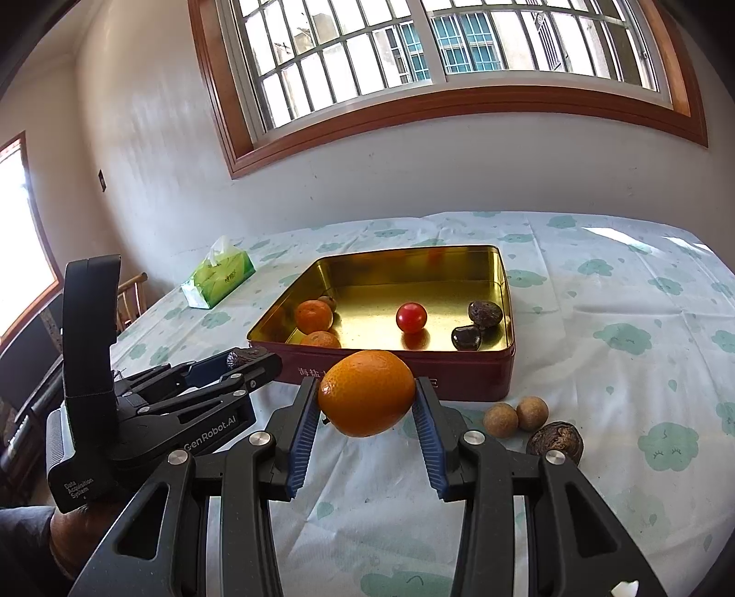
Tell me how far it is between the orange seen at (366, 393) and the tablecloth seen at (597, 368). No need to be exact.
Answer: 0.21 m
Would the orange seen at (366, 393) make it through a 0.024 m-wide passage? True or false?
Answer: false
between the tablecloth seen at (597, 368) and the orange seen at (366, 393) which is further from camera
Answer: The tablecloth, by depth.
